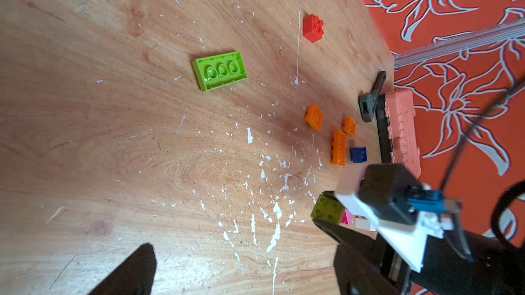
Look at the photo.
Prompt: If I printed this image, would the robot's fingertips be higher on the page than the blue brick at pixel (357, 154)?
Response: no

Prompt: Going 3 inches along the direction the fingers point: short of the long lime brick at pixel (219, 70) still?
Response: yes

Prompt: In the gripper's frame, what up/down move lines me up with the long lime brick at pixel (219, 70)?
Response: up 1.8 inches

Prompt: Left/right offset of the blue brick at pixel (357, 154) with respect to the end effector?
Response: right 9.8 inches

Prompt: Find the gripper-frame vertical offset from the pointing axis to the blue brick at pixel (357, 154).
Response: down 5.8 inches

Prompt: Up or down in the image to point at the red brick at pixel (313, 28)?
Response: up

